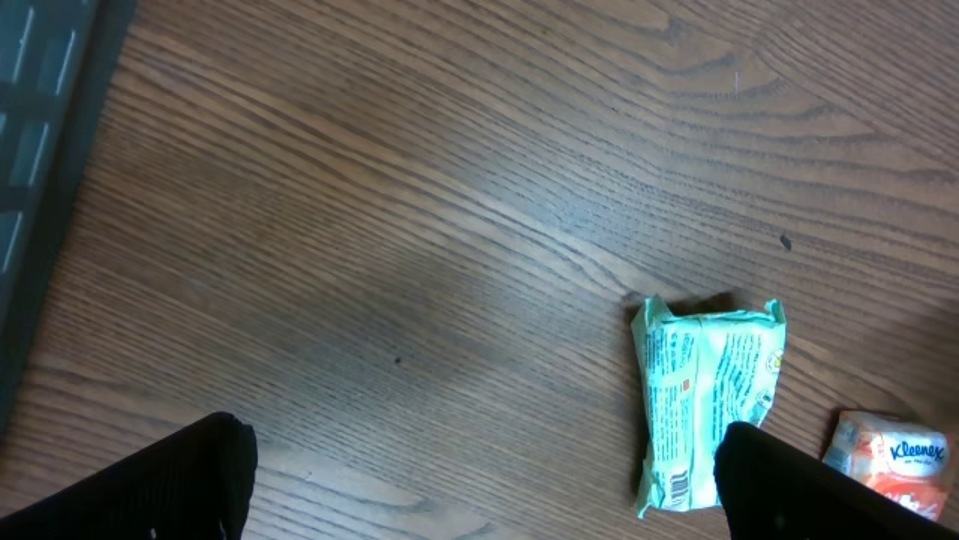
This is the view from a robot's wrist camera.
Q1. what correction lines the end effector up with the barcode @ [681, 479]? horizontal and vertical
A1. Right: 104 millimetres and down: 135 millimetres.

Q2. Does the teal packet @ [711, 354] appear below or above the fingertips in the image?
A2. Above.

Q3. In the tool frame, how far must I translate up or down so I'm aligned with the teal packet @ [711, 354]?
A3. Down: 69 millimetres.

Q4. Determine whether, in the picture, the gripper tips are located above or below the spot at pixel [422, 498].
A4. Above.

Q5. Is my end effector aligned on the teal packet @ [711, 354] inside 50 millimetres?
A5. No.

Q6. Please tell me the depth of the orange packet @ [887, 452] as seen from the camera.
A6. 264 millimetres.

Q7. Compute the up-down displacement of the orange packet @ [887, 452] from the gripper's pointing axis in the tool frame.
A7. Down: 133 millimetres.

